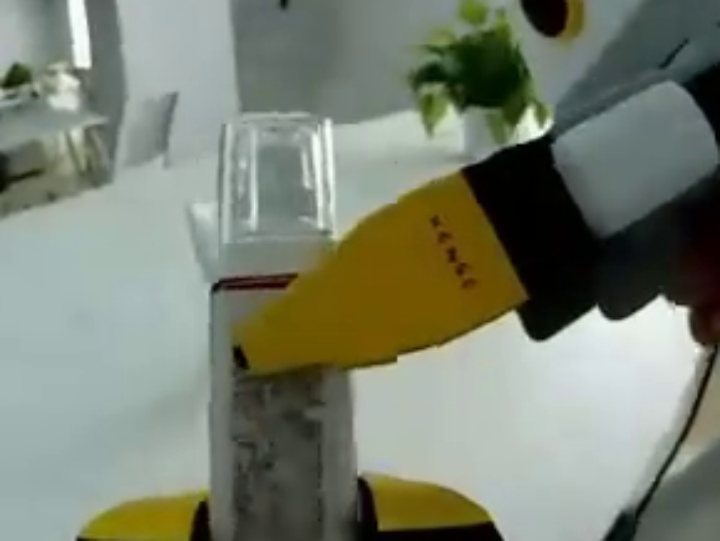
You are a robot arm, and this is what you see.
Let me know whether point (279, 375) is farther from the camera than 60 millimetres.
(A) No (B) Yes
(B) Yes
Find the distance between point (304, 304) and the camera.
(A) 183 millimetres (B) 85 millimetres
(B) 85 millimetres
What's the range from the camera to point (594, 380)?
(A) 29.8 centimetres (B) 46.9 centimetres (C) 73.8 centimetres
(B) 46.9 centimetres
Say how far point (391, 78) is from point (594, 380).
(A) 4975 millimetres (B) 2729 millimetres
(B) 2729 millimetres
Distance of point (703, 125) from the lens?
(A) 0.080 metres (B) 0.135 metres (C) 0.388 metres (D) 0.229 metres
(A) 0.080 metres
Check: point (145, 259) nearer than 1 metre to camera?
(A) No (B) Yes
(B) Yes
